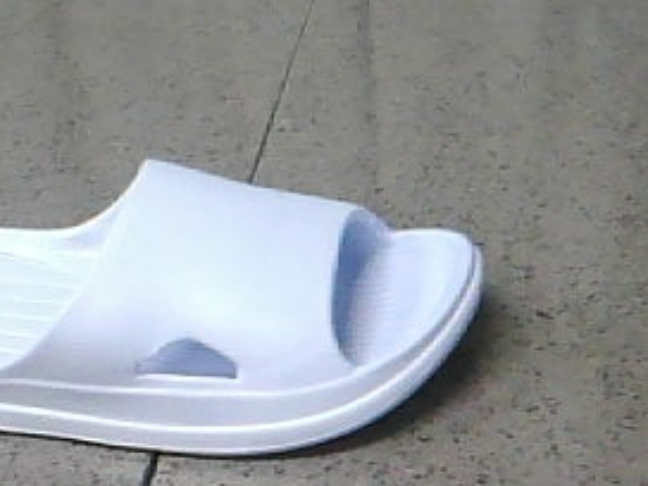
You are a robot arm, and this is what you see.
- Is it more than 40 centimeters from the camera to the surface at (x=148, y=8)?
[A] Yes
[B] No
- A
